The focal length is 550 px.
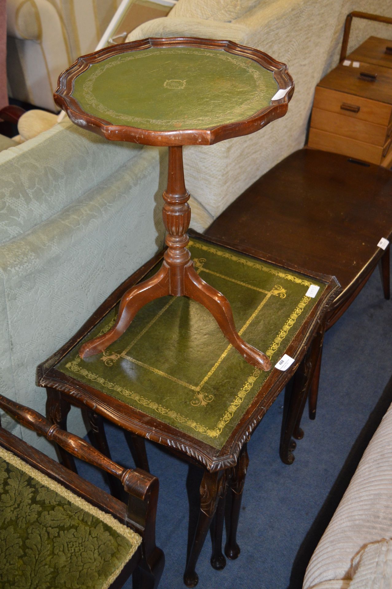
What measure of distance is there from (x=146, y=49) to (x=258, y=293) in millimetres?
641

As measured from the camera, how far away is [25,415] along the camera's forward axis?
1.07m

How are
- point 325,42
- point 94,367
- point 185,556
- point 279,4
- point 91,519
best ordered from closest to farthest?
point 91,519 → point 94,367 → point 185,556 → point 279,4 → point 325,42

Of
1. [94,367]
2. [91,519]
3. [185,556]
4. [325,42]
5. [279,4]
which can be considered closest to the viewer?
[91,519]

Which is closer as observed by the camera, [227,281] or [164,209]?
[164,209]

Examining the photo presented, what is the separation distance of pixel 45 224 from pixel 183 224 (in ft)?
1.03

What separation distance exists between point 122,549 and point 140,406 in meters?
0.27

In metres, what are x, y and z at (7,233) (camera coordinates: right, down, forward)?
(-0.40, -0.13, 1.16)

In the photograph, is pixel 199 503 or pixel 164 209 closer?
pixel 164 209

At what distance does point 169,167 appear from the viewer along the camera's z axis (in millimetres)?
1103

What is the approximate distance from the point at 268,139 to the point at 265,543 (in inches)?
53.8

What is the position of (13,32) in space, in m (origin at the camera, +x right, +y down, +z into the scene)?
(-1.02, -1.47, 3.06)

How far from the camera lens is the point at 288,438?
5.31 feet

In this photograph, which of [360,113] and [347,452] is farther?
[360,113]

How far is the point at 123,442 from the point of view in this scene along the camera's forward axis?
1760 millimetres

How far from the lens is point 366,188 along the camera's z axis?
6.48ft

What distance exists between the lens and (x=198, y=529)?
1.20 m

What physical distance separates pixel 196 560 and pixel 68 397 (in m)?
0.54

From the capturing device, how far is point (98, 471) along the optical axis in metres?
1.67

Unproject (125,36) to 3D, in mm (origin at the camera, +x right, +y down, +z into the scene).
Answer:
(-303, -1103, 2338)

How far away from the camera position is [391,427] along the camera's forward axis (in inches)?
50.3

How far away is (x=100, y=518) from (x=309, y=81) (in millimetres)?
1836

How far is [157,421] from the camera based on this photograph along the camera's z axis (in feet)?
3.66
